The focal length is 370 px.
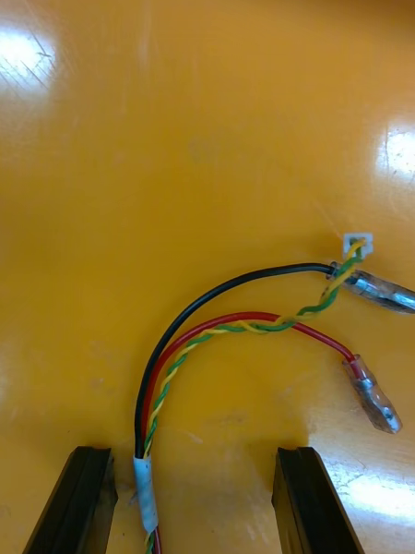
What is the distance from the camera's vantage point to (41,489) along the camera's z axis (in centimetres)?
10.0

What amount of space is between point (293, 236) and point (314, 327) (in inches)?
0.95

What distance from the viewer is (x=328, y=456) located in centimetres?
10.3

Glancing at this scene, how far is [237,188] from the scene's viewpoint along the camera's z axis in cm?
8.5

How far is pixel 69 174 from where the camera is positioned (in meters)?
0.08

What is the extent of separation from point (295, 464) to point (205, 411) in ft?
0.09

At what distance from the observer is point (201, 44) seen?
7.8 centimetres

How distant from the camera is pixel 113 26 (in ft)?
0.25

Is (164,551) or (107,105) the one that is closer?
(107,105)

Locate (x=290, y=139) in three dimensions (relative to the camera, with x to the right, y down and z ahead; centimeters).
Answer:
(1.9, -3.1, 8.3)

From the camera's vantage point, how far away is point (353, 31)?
0.260 feet

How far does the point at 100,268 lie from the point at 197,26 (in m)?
0.06

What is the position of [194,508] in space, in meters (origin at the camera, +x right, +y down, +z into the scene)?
(-0.004, 0.067, 0.104)

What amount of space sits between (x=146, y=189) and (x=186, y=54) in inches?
1.18

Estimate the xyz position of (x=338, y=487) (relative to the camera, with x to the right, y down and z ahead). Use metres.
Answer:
(0.038, 0.061, 0.105)

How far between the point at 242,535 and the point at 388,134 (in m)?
0.12

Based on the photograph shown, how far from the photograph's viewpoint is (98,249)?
0.09 meters

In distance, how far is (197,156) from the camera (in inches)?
3.27

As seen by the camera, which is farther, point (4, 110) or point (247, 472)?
point (247, 472)

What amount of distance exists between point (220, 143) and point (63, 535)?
9.0cm
